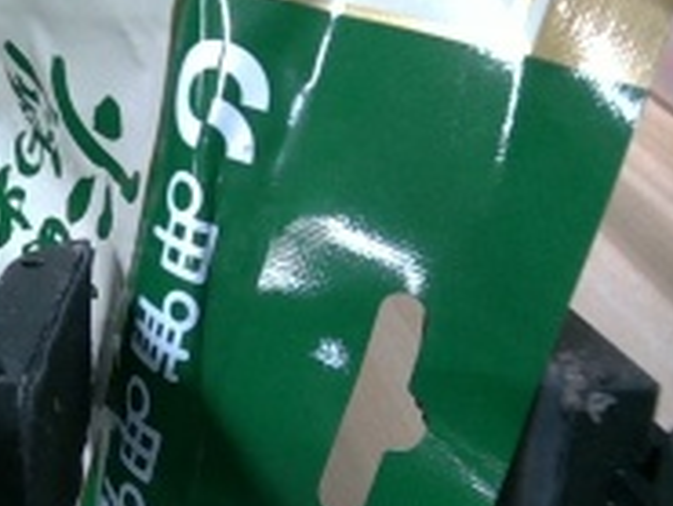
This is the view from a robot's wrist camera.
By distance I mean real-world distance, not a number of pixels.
The estimated distance from point (249,52) to point (216,20) is 0.011 m.
Along the camera's viewing axis, point (318,420) is 0.079 m out.
The Euclidean distance from point (660,460) to point (100,445) measures 0.057 m.
The image puts point (256,20) at a depth of 0.085 m.
Point (100,445) sits 0.090 m from the camera.
